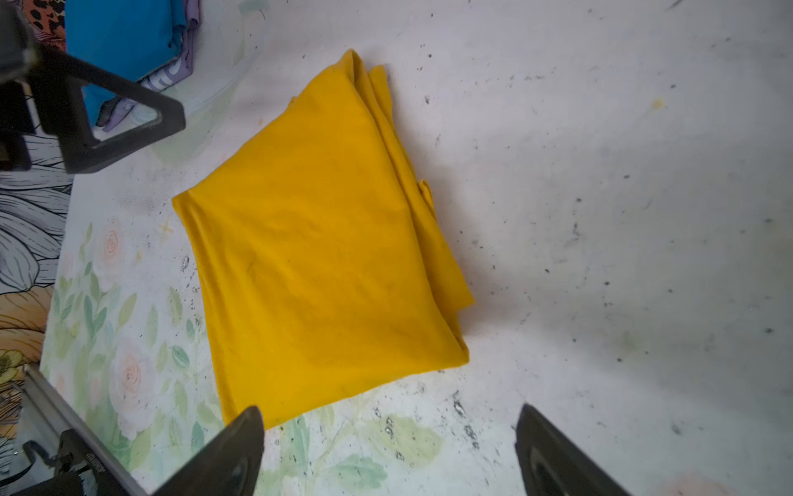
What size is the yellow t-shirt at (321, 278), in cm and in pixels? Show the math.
Physical size ≈ 19.9 cm
Edge pixels: (271, 123), (359, 392)
Size in the image = √((359 - 271)² + (392 - 123)²) = 283 px
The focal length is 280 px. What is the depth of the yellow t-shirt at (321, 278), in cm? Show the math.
Distance from the camera = focal length · physical size / size in the image = 280 · 19.9 / 283 = 19.7 cm
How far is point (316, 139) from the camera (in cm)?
20.4
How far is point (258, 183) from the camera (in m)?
0.224
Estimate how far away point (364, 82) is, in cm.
19.7
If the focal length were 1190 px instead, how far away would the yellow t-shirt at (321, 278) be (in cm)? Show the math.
Distance from the camera = focal length · physical size / size in the image = 1190 · 19.9 / 283 = 83.7 cm
